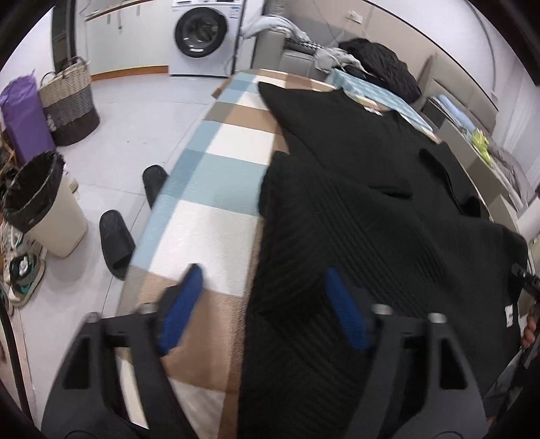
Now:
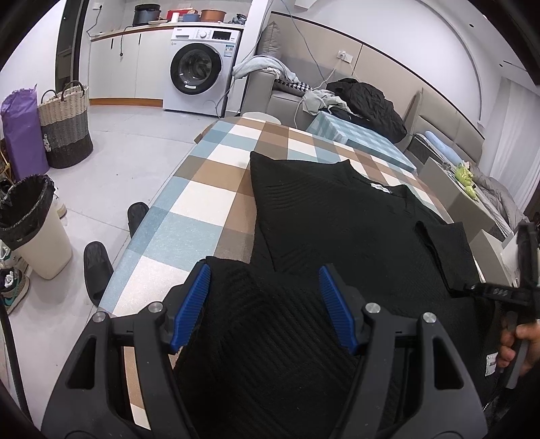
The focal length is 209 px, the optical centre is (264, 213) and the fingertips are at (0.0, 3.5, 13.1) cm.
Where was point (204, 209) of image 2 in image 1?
[242, 149]
